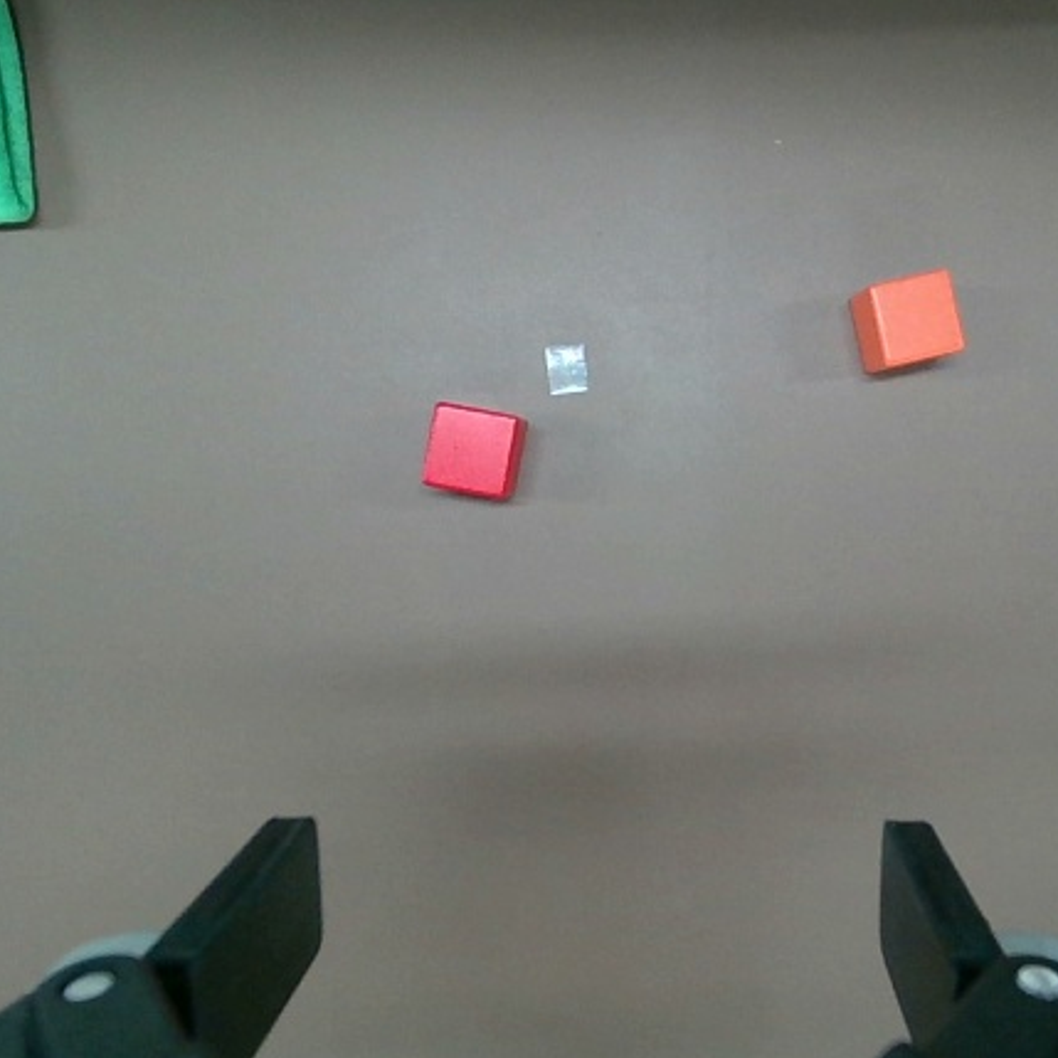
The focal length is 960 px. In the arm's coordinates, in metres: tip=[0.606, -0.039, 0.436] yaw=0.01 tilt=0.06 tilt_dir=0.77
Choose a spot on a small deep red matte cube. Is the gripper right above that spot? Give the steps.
Small deep red matte cube: pixel (477, 445)
Going straight down, the gripper lands at: (620, 546)
Offset right in the image ≈ -0.081 m
Offset up in the image ≈ 0.066 m
Image right, in the arm's axes = (cos(yaw), sin(yaw)) = (cos(0.01), sin(0.01)) = (1.000, 0.010)
Image up, in the arm's axes = (-sin(yaw), cos(yaw)) = (-0.010, 1.000)
Move = offset right × image right + offset up × image up = -0.081 × (1.000, 0.010) + 0.066 × (-0.010, 1.000) = (-0.082, 0.065) m
Goal = tip + move = (0.606, -0.039) + (-0.082, 0.065) = (0.524, 0.026) m
Distance to move = √((-0.082)² + 0.065²) = 0.105 m
Lined up (within 0.02 m)? 0.105 ≥ 0.02, so no
